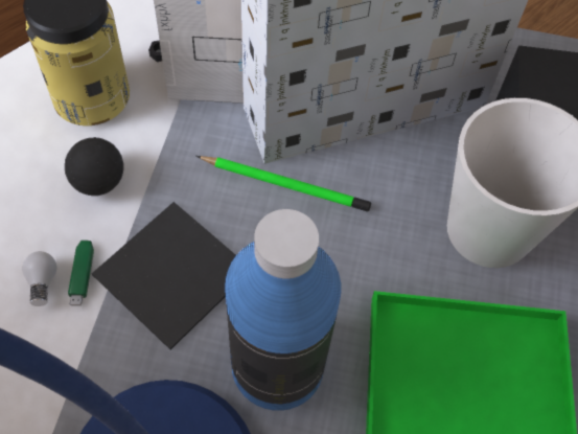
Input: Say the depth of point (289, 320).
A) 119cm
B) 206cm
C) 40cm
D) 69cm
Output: C
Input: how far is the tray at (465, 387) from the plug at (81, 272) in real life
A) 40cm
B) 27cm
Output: B
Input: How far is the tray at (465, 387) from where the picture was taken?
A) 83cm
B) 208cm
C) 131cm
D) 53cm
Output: D
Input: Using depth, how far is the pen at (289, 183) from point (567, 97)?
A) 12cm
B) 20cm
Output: B
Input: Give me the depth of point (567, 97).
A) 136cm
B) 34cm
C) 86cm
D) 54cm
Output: D
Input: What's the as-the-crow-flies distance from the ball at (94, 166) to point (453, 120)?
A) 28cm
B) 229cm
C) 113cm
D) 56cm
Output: A
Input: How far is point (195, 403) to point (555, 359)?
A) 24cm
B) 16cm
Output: A
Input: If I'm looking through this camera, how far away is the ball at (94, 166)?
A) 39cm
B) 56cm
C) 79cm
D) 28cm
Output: B
